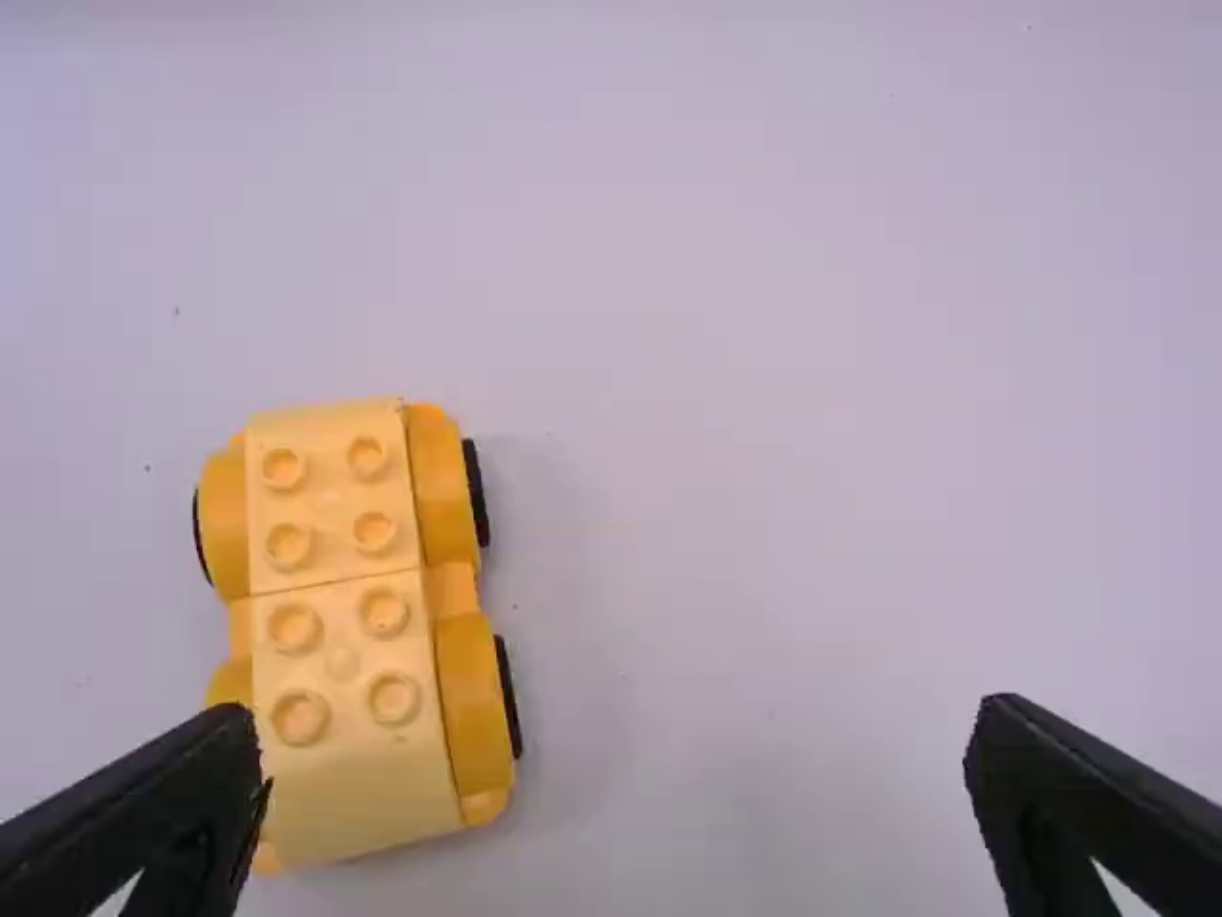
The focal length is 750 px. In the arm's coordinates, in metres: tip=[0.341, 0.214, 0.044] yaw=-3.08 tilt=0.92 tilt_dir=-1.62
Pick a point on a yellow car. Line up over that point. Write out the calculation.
Yellow car: at (342, 660)
Where the gripper would land: (571, 785)
Offset right in the picture ≈ -0.045 m
Offset up in the picture ≈ 0.019 m
Picture right, in the arm's axes = (cos(yaw), sin(yaw)) = (cos(-3.08), sin(-3.08)) = (-0.998, -0.062)
Picture up, in the arm's axes = (-sin(yaw), cos(yaw)) = (0.062, -0.998)
Move = offset right × picture right + offset up × picture up = -0.045 × (-0.998, -0.062) + 0.019 × (0.062, -0.998) = (0.046, -0.016) m
Goal = tip + move = (0.341, 0.214) + (0.046, -0.016) = (0.387, 0.198) m
Length of the move = √(0.046² + (-0.016)²) = 0.049 m
Already lined up (within 0.02 m)? 0.049 ≥ 0.02, so no
